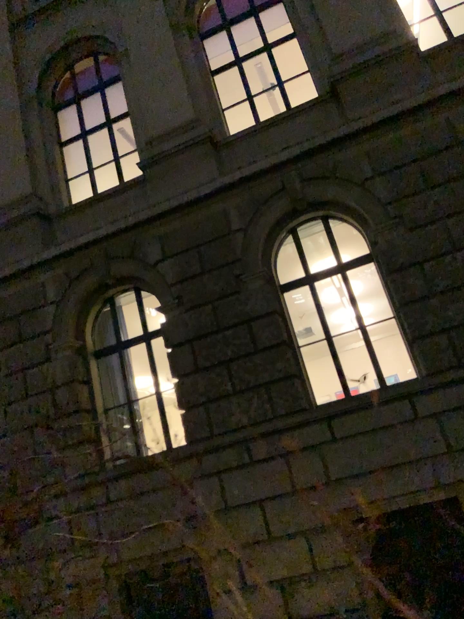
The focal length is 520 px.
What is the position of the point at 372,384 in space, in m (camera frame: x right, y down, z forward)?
(0.40, 0.23, 1.48)

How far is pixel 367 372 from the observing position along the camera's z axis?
146 centimetres

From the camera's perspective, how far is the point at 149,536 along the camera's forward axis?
1479 millimetres

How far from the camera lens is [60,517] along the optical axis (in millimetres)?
1403

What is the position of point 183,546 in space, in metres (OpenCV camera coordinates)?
(-0.13, 0.68, 1.44)

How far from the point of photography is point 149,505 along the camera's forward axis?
143cm

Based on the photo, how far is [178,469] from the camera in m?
1.33

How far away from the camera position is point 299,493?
116cm

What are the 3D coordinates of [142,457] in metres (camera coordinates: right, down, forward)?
(-0.23, 0.40, 1.35)

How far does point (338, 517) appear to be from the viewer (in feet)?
3.19

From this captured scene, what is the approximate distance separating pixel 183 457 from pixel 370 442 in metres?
0.47

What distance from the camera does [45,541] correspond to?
4.56 feet

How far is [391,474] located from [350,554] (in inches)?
7.5

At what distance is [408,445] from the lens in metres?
1.27
